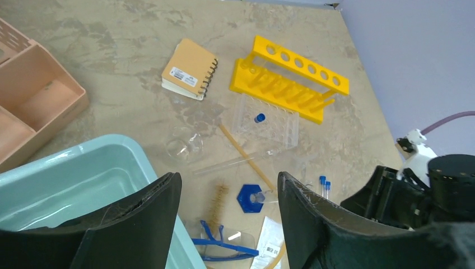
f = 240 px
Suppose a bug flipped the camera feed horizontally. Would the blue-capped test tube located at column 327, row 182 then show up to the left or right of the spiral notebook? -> left
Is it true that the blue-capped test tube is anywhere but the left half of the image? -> yes
